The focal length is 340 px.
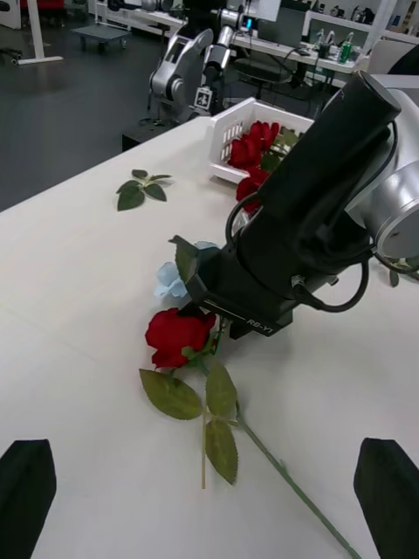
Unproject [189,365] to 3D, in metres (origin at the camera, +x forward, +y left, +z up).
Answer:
(0.407, 0.021, -0.102)

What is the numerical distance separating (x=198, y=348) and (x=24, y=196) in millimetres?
2006

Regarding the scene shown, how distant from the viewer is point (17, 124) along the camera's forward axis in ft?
8.708

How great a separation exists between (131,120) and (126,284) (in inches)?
118.29

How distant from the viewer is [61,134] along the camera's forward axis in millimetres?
2640

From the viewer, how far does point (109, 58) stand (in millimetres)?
4564

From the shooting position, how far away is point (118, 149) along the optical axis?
260.8 cm

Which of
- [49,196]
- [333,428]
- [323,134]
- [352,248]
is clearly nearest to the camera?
[323,134]

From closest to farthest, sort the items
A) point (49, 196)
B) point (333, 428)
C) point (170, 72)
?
point (333, 428) → point (49, 196) → point (170, 72)

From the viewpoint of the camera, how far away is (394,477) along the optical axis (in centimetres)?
9.3

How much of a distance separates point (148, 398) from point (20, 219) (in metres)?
0.381

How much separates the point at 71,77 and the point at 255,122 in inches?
147.46

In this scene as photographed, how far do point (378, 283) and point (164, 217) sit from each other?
1.285ft

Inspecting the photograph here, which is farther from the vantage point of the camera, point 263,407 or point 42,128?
point 42,128

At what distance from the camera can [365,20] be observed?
4.442 meters

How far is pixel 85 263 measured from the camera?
506 millimetres

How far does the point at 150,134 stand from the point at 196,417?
2313 millimetres

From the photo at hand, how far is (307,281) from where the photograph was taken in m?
0.281

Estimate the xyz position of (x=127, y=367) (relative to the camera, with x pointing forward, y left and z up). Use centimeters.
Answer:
(39.2, 9.2, -10.0)

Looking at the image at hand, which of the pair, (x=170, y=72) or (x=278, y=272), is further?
(x=170, y=72)

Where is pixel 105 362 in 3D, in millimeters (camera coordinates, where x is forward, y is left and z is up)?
(392, 117, -95)

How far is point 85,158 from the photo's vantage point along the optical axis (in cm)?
242.7

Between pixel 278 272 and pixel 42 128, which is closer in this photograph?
pixel 278 272
